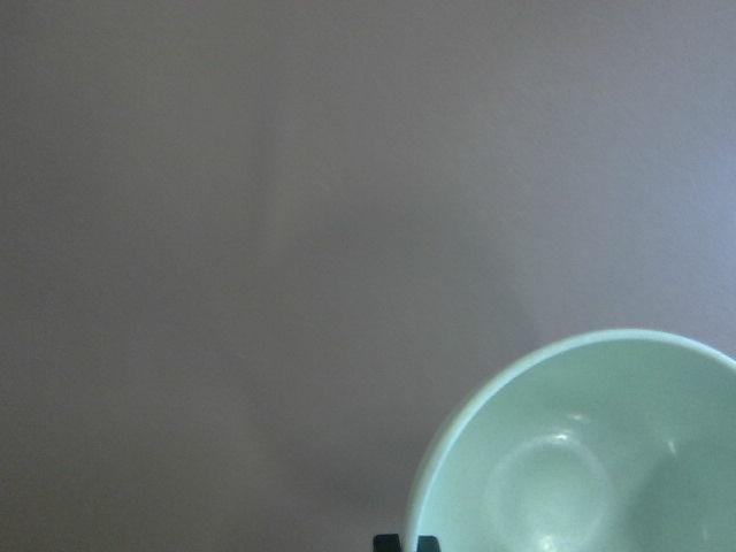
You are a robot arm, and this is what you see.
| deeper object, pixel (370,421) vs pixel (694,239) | Pixel (694,239) |
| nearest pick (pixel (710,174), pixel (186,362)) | Pixel (186,362) |
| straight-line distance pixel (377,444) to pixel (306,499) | 3.8 centimeters |
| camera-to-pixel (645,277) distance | 27.0 centimeters |
